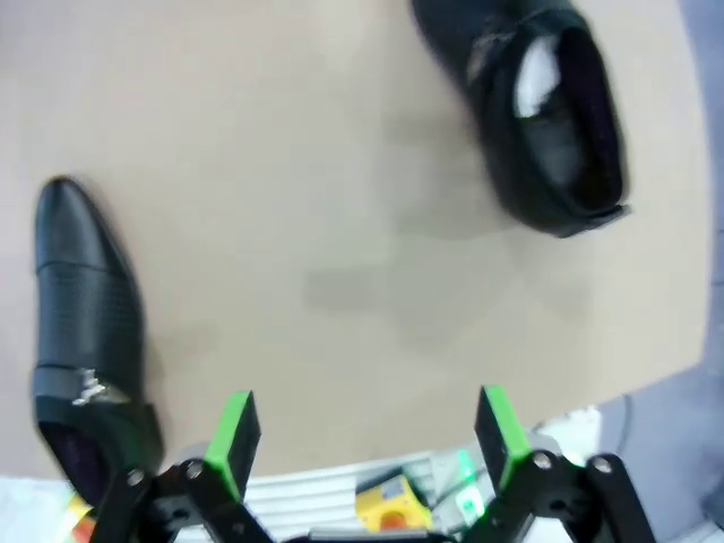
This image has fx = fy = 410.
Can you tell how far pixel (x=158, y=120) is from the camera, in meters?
0.261 m
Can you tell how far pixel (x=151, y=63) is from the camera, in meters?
0.249 m
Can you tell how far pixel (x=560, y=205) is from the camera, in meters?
0.201 m
